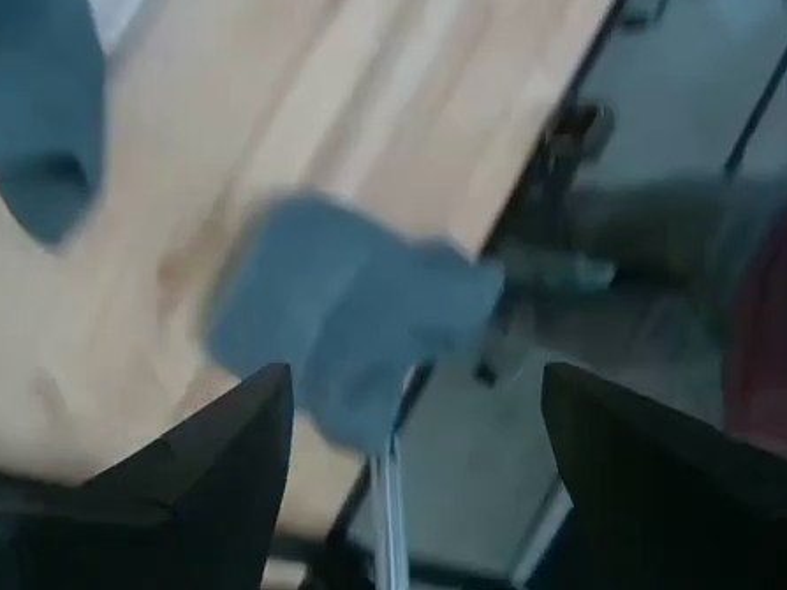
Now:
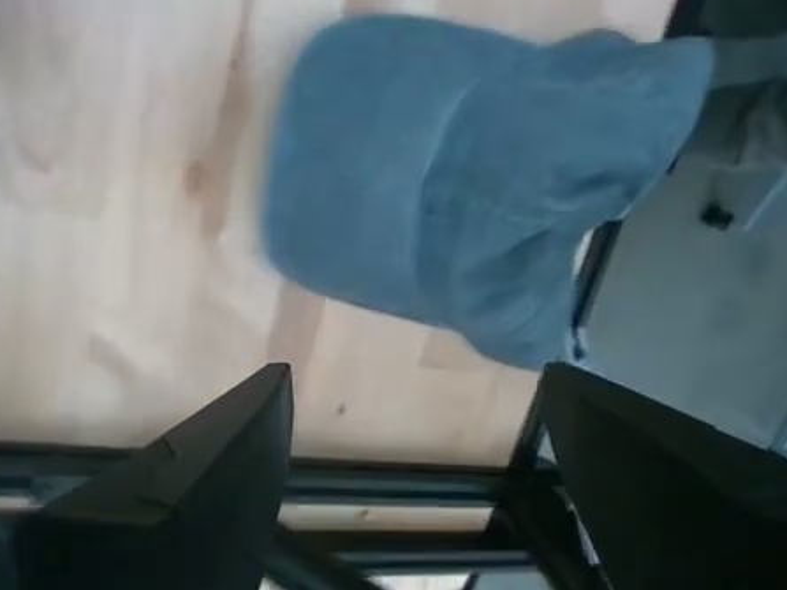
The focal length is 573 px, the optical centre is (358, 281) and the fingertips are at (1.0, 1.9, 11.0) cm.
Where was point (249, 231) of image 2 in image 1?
[190, 320]
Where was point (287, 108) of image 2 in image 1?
[249, 244]
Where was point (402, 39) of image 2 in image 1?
[333, 220]
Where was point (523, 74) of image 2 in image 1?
[399, 261]
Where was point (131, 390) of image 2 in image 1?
[53, 425]
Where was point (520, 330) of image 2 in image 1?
[360, 427]
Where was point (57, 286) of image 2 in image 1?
[28, 328]
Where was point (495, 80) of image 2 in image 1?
[382, 261]
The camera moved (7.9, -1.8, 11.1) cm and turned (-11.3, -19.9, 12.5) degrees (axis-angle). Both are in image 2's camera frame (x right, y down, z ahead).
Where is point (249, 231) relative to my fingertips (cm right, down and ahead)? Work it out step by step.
Same point in image 1: (190, 320)
Lens distortion: small
Without the rotation = (190, 320) rotated by (11.3, 19.9, -12.5) degrees = (392, 220)
Parallax in x = 392 - 249 = 143 px
Pixels from centre = 392 - 358 = 34 px
Depth = (focal length * move right - pixels from centre * move ahead) / parallax = (573 * 7.9 - 34 * 11.1) / 143 = (4526.7 - 377.4) / 143 = 4149.3 / 143 = 29.0 cm
Right of the camera = (x - centre x) * depth / focal length = (249 - 358) * 29.0 / 573 = -5.5 cm
Down from the camera = (y - centre y) * depth / focal length = (231 - 281) * 29.0 / 573 = -2.5 cm
Offset = (right, down, depth) - fingertips = (-5.5, -2.5, 29.0) - (1.0, 1.9, 11.0) = (-6.5, -4.4, 18.0) cm
Between the fingers? no
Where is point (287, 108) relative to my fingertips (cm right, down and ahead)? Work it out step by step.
Same point in image 1: (249, 244)
Lens distortion: small
Without the rotation = (249, 244) rotated by (11.3, 19.9, -12.5) degrees = (431, 131)
Parallax in x = 431 - 287 = 144 px
Pixels from centre = 431 - 358 = 73 px
Depth = (focal length * move right - pixels from centre * move ahead) / parallax = (573 * 7.9 - 73 * 11.1) / 144 = (4526.7 - 810.3) / 144 = 3716.4 / 144 = 25.8 cm
Right of the camera = (x - centre x) * depth / focal length = (287 - 358) * 25.8 / 573 = -3.2 cm
Down from the camera = (y - centre y) * depth / focal length = (108 - 281) * 25.8 / 573 = -7.8 cm
Offset = (right, down, depth) - fingertips = (-3.2, -7.8, 25.8) - (1.0, 1.9, 11.0) = (-4.2, -9.7, 14.8) cm
Between the fingers? no
